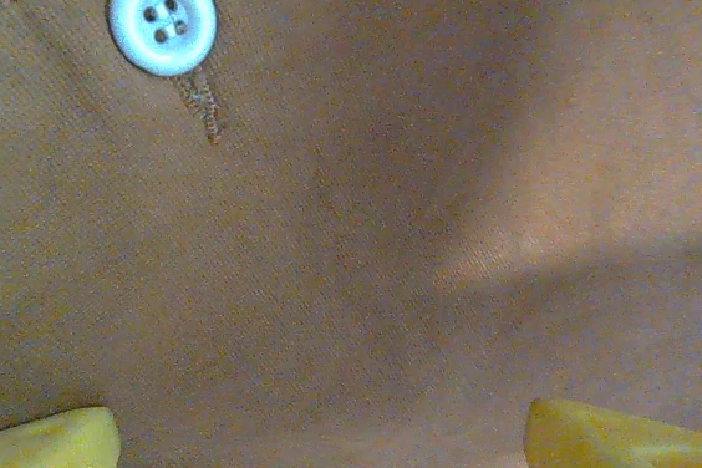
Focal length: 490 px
If the pale button @ x=163, y=16 stays put, which way does the trousers @ x=379, y=259 go to reach it, right or left?
Answer:
Left
Which direction in the image, down or up, should the pale button @ x=163, y=16 be moved toward the trousers @ x=379, y=259?
Answer:
Down
